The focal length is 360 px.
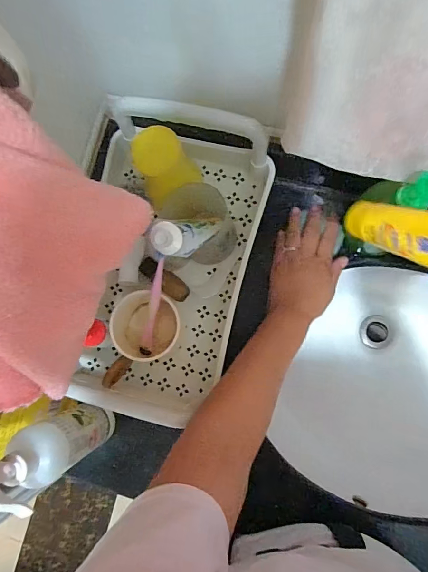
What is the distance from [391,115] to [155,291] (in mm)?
286

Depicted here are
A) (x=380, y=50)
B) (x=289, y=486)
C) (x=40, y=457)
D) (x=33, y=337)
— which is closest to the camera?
(x=33, y=337)

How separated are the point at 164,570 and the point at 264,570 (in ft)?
0.247

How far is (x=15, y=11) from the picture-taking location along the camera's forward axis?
34.7cm

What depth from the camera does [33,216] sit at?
0.657 ft

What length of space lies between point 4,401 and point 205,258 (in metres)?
0.326

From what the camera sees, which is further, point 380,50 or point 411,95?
point 411,95

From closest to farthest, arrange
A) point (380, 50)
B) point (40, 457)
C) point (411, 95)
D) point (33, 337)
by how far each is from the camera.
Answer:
point (33, 337)
point (380, 50)
point (411, 95)
point (40, 457)

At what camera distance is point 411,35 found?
240 millimetres

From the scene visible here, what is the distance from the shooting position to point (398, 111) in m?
0.307

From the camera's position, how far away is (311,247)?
506 mm

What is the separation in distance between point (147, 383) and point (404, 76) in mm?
423

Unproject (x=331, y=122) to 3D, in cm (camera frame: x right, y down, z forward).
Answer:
(10.3, -14.4, 32.8)

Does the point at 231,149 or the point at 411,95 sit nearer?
the point at 411,95

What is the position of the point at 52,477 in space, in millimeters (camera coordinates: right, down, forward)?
(-170, 200, 357)

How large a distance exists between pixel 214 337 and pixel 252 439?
0.152m

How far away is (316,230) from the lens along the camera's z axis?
51.3cm

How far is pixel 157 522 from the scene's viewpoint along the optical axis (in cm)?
23.7

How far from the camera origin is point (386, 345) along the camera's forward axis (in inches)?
27.15

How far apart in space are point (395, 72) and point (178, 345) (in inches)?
14.64

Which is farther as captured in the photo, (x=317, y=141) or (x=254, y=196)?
(x=254, y=196)

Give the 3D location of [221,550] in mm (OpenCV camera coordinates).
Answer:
(5, 190, 246)

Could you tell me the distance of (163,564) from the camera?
0.202 meters
